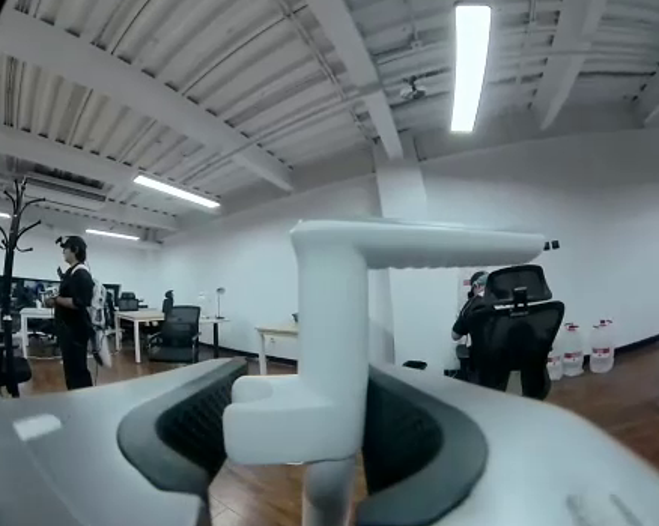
(1) Tell me if pixel column 297, row 356 is beyond 8 feet from the camera.
1: No 2: Yes
Solution: 2
(2) the depth at pixel column 479, row 142?
1: 8 feet 2: 25 feet 3: 14 feet 4: 4 feet
Solution: 1
(3) Camera-to-pixel column 304, row 110 range?
1: 7 feet 2: 18 feet 3: 11 feet
Solution: 1
(4) Is distance camera to pixel column 274, row 116 smaller than 9.4 feet?
1: No 2: Yes
Solution: 2
(5) How far does pixel column 262, row 154 lie from the point of view of this shot?
1: 9 feet 2: 2 feet 3: 3 feet 4: 5 feet
Solution: 1
(6) Depth to pixel column 294, row 167, please.
1: 6 feet 2: 34 feet 3: 19 feet 4: 11 feet
Solution: 4
(7) Give the 3D distance separating pixel column 262, row 154 and pixel column 274, row 116.
1: 2 feet 2: 1 foot
Solution: 1
